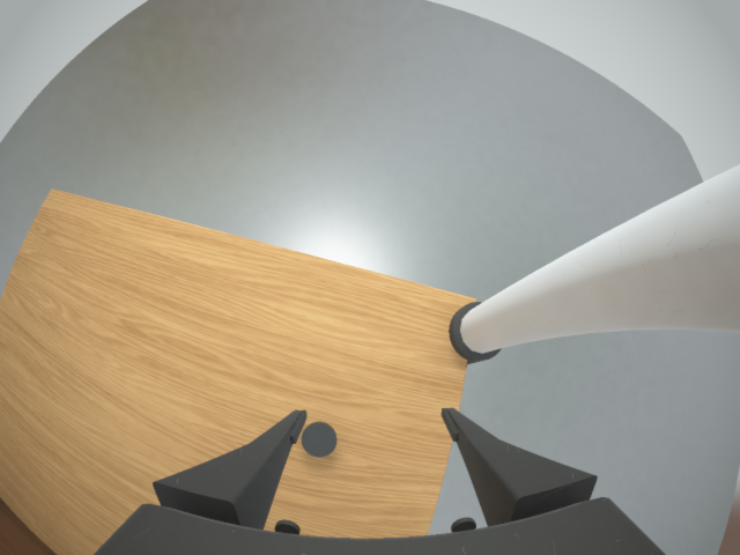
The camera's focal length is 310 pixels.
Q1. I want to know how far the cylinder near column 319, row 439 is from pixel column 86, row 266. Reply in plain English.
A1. The distance from the cylinder near column 319, row 439 to pixel column 86, row 266 is 0.52 metres.

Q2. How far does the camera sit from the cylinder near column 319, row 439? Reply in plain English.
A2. Relative to the camera, the cylinder near column 319, row 439 sits at a depth of 0.36 metres.

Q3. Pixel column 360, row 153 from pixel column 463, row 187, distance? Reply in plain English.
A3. In the real scene, pixel column 360, row 153 and pixel column 463, row 187 are separated by 0.63 metres, point to point.

